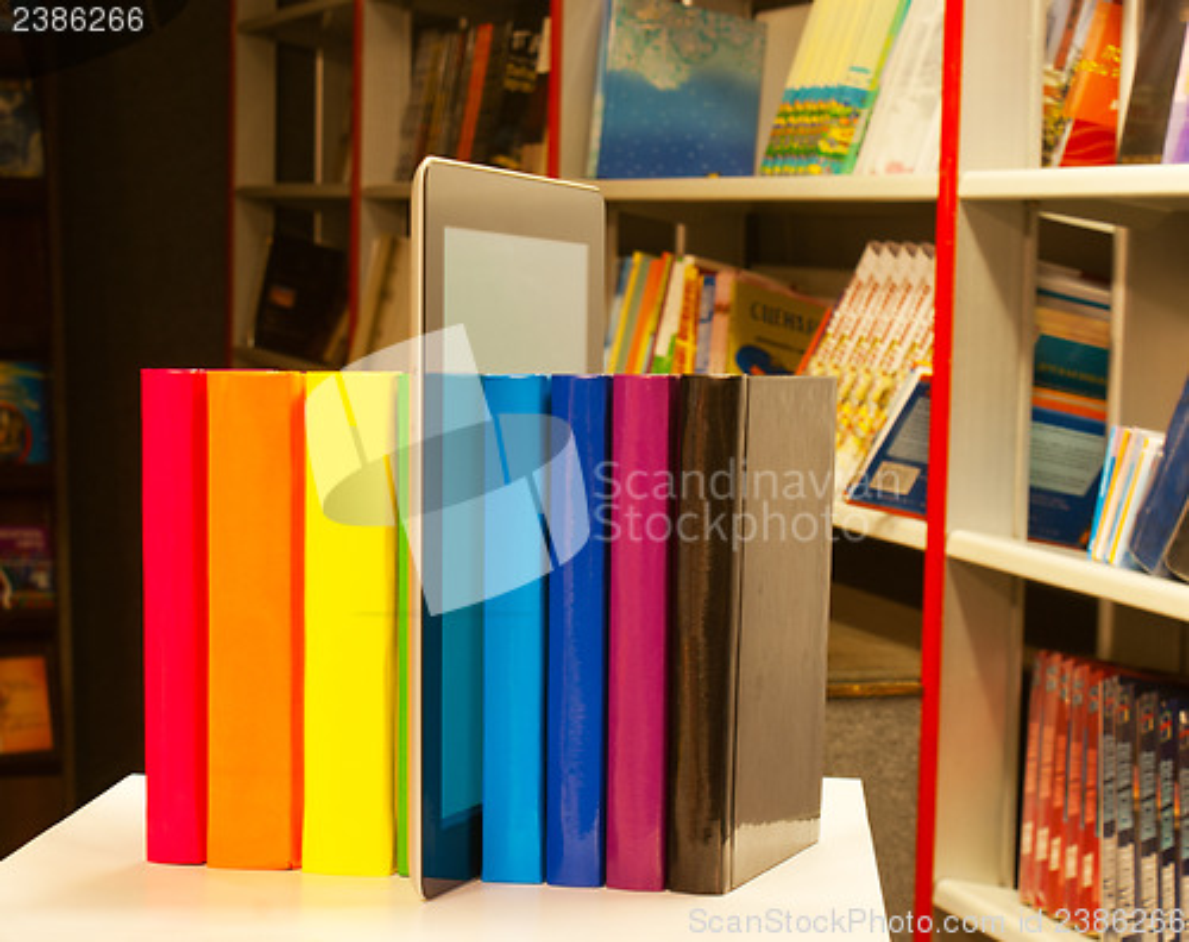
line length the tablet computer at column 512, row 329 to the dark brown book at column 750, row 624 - 14.2 cm.
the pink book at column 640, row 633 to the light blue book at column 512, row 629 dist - 4.5 cm.
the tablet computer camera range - 77.9 cm.
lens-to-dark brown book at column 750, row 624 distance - 73.3 cm.
